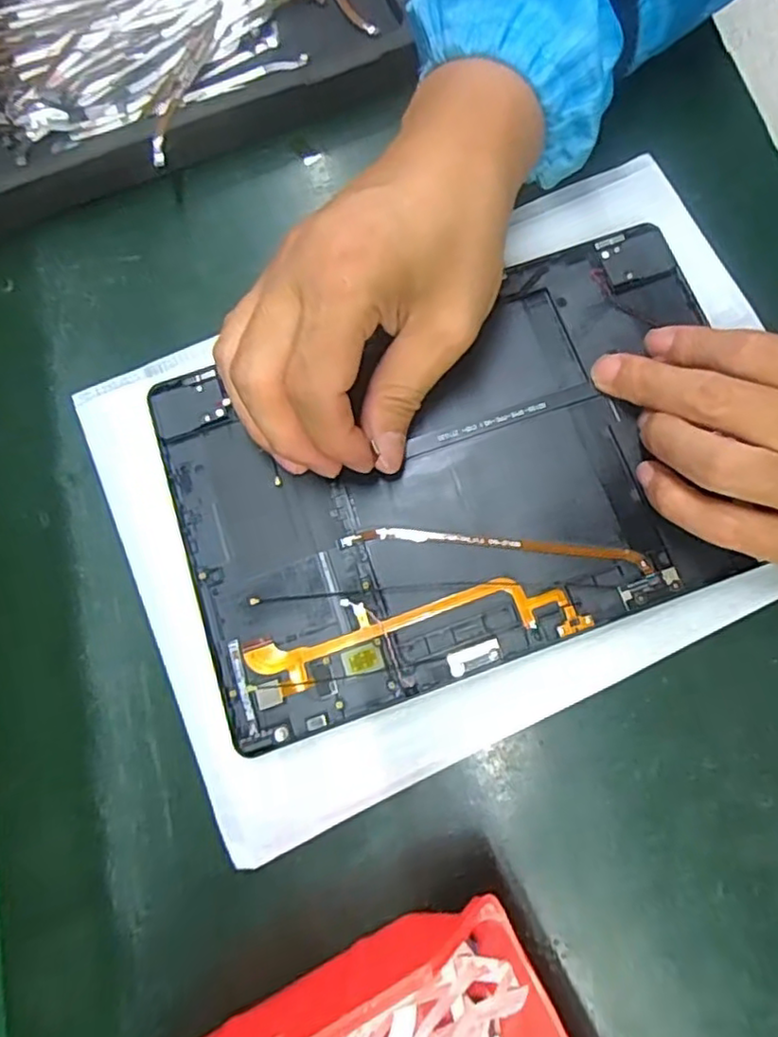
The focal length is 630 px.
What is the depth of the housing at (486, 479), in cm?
26.0
